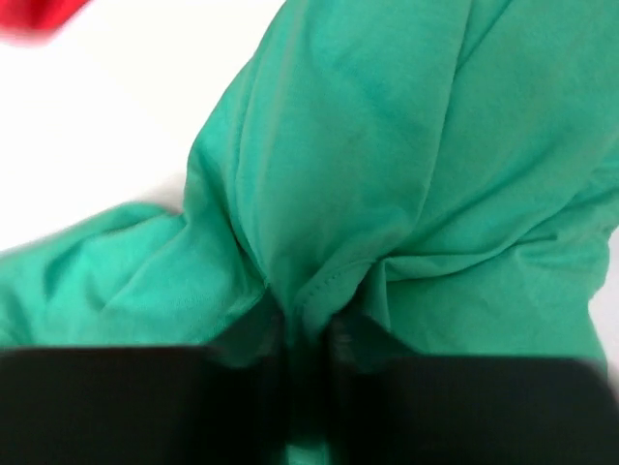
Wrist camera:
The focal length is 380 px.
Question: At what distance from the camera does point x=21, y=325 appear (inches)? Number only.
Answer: 6.4

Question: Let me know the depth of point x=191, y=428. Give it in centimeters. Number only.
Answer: 3.7

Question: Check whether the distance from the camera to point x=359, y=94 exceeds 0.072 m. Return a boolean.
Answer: true

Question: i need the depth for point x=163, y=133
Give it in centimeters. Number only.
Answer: 17.9

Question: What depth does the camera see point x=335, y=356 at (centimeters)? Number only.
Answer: 7.3

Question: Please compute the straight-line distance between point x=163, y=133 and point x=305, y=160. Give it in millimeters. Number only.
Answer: 92

